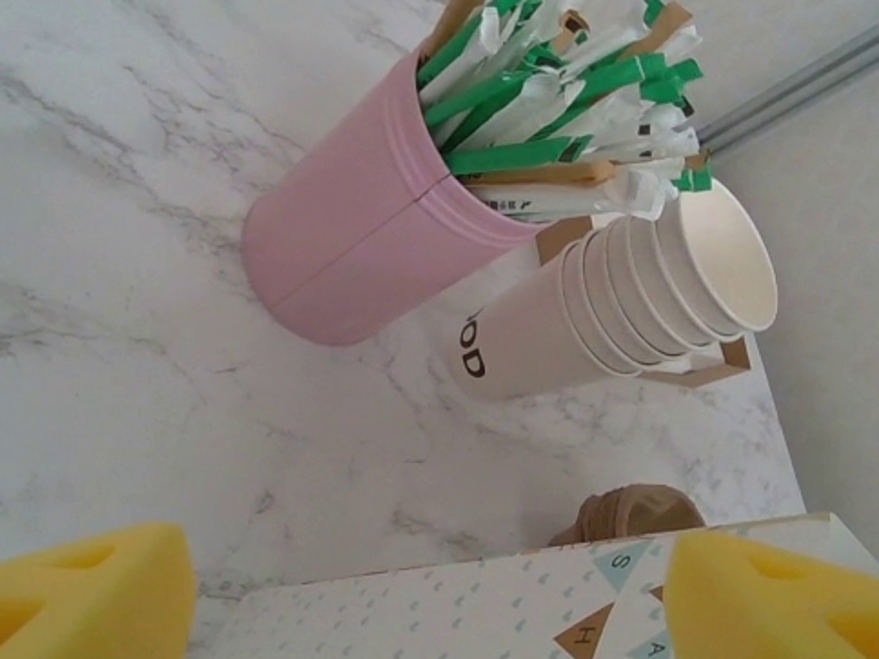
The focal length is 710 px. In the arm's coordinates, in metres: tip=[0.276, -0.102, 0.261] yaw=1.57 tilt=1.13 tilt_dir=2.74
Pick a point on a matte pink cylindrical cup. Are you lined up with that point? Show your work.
Matte pink cylindrical cup: at (367, 229)
Going straight down, the gripper lands at: (11, 650)
Error right in the image ≈ 0.084 m
Error up in the image ≈ 0.181 m
Image right, in the arm's axes = (cos(yaw), sin(yaw)) = (cos(1.57), sin(1.57)) = (0.001, 1.000)
Image up, in the arm's axes = (-sin(yaw), cos(yaw)) = (-1.000, 0.001)
Move = error right × image right + error up × image up = 0.084 × (0.001, 1.000) + 0.181 × (-1.000, 0.001) = (-0.181, 0.084) m
New position = tip + move = (0.276, -0.102) + (-0.181, 0.084) = (0.095, -0.018) m
Length of the move = √((-0.181)² + 0.084²) = 0.200 m
Lined up (within 0.02 m)? 0.200 ≥ 0.02, so no
